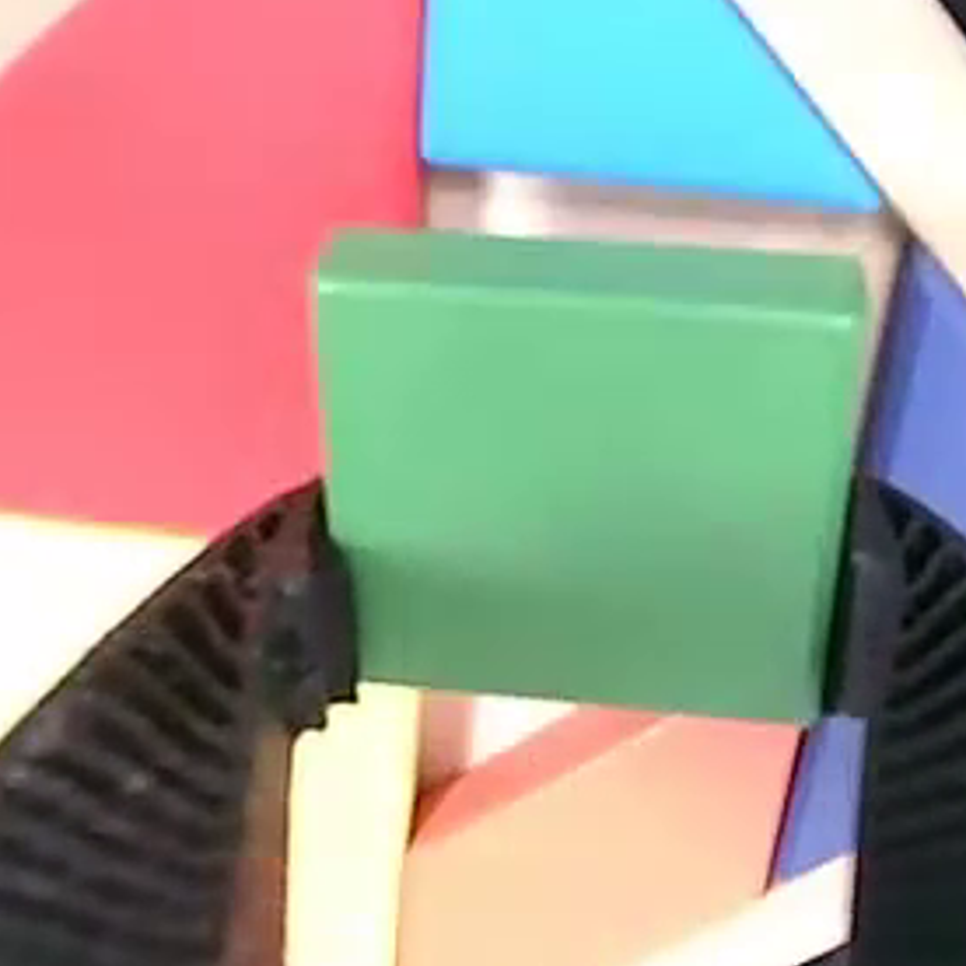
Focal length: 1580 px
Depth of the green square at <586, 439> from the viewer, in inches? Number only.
4.4
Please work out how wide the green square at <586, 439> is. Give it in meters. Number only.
0.038
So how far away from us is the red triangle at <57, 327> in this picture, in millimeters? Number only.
133
